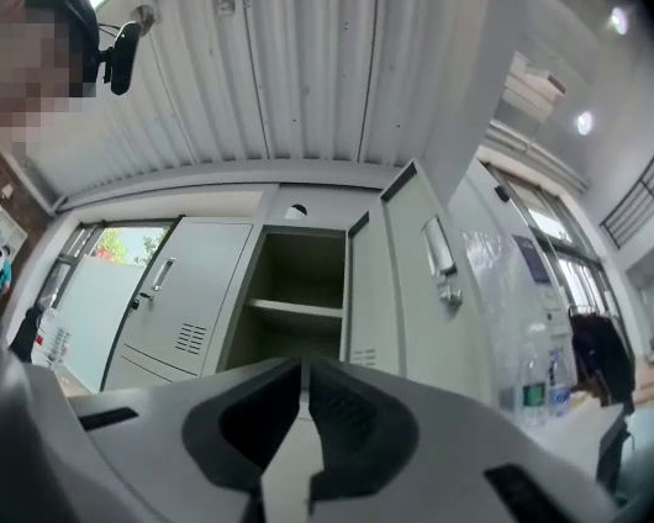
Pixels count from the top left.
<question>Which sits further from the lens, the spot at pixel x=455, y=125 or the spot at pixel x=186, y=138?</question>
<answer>the spot at pixel x=186, y=138</answer>
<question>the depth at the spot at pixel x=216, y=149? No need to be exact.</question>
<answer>~130 cm</answer>
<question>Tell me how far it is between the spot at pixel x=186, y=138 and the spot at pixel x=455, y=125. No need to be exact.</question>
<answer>~201 cm</answer>
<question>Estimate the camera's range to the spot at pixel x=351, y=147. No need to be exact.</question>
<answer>~132 cm</answer>
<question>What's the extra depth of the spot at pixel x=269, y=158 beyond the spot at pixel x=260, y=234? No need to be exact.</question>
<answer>~89 cm</answer>
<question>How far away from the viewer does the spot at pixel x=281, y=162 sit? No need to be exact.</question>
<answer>~137 cm</answer>
